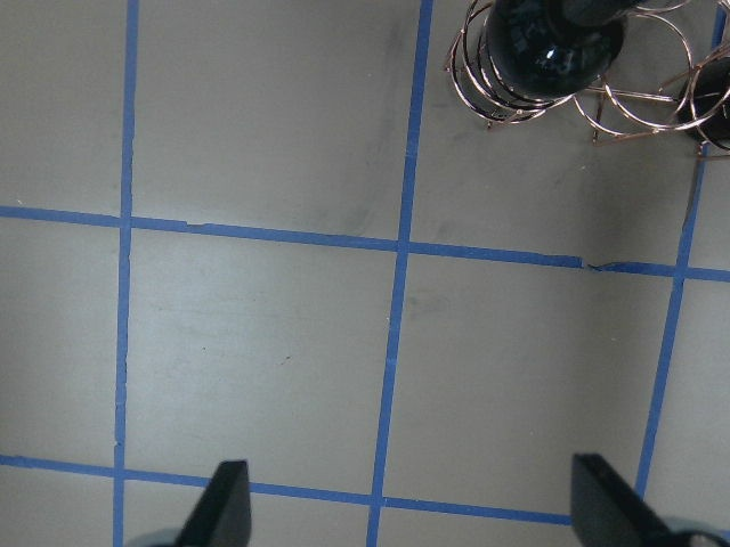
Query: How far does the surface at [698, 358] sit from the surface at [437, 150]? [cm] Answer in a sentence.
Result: The surface at [437, 150] and the surface at [698, 358] are 29 centimetres apart.
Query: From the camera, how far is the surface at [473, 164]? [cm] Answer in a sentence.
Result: The distance from the camera to the surface at [473, 164] is 44 centimetres.
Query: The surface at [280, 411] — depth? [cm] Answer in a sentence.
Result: The z-distance from the camera to the surface at [280, 411] is 48 centimetres.
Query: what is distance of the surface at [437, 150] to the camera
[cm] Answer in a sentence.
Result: The picture puts the surface at [437, 150] at a depth of 44 centimetres.
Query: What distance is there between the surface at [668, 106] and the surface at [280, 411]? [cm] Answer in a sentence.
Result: The direct distance between the surface at [668, 106] and the surface at [280, 411] works out to 42 centimetres.
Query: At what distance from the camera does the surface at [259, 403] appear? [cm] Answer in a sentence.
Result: The surface at [259, 403] is at a depth of 48 centimetres.
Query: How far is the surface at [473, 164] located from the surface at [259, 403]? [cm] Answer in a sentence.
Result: Measured in 3D, the distance from the surface at [473, 164] to the surface at [259, 403] is 29 centimetres.
